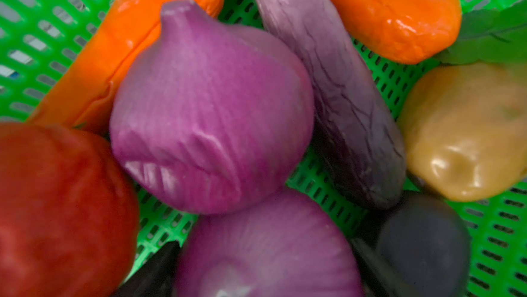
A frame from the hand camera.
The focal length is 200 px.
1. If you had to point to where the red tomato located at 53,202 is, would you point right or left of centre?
left
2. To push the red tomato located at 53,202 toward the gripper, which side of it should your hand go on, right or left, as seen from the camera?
left
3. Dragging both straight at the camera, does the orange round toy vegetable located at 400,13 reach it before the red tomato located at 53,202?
no
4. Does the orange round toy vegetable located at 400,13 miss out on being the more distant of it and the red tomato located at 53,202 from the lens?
no
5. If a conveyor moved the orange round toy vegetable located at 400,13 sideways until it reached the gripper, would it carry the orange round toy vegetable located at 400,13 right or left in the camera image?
left
